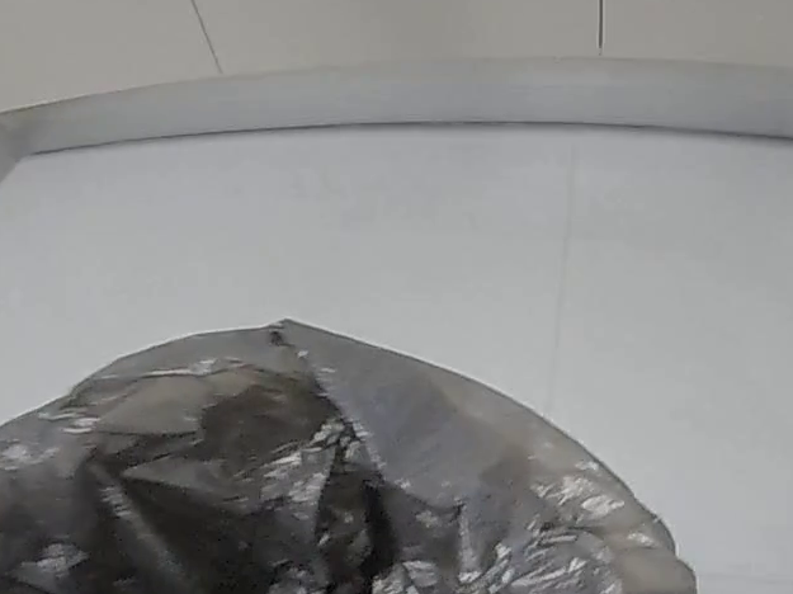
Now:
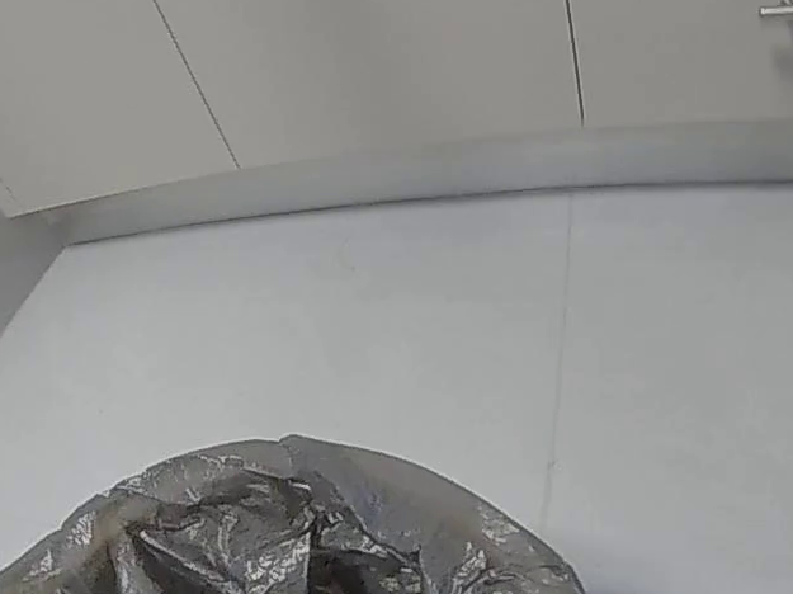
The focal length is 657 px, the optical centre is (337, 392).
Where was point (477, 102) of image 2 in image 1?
[489, 18]
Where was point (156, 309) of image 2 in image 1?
[120, 222]
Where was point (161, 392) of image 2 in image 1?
[121, 311]
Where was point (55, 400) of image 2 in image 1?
[4, 315]
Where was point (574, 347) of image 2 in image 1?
[575, 287]
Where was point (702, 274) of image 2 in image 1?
[711, 224]
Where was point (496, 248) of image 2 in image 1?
[493, 179]
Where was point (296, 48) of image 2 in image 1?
out of view
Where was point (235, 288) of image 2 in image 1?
[207, 204]
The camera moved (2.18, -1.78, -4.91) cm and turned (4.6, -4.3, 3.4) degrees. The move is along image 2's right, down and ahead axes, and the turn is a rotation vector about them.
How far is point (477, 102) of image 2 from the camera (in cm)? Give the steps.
Same point in image 1: (489, 18)
Lens distortion: too large to triangulate
Depth by eye ≈ 57.8 cm
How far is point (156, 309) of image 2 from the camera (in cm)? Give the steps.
Same point in image 1: (120, 222)
Lens distortion: too large to triangulate
Depth by eye ≈ 80.4 cm
